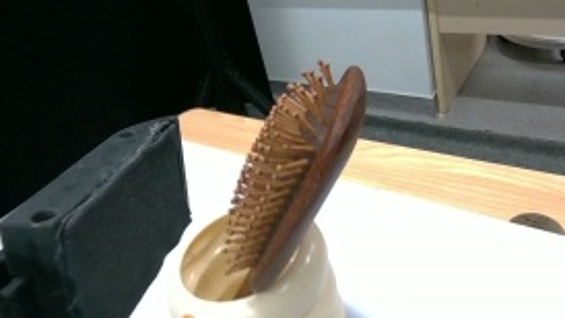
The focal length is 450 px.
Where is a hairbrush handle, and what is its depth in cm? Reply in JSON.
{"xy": [343, 129], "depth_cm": 18.9}
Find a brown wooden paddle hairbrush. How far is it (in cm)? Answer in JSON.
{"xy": [310, 133], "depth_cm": 19.7}
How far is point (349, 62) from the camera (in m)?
1.67
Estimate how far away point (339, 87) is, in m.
0.22
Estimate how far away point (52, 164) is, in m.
1.33
